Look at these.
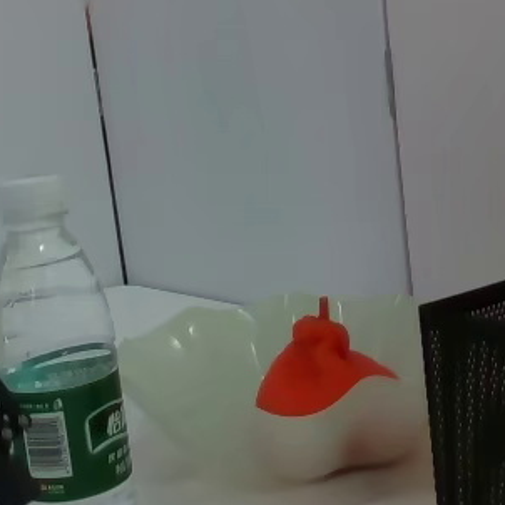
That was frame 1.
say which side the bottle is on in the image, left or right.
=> left
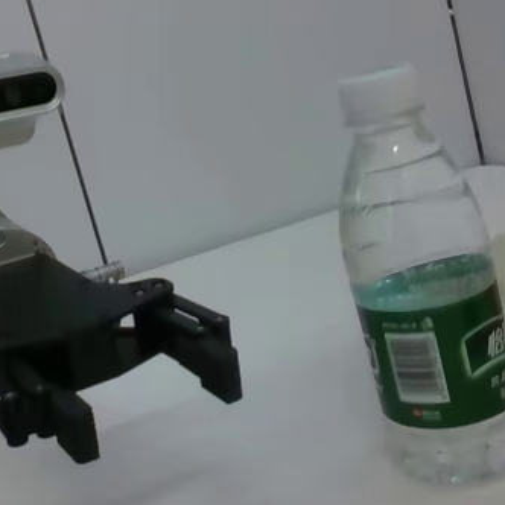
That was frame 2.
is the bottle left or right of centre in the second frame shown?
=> right
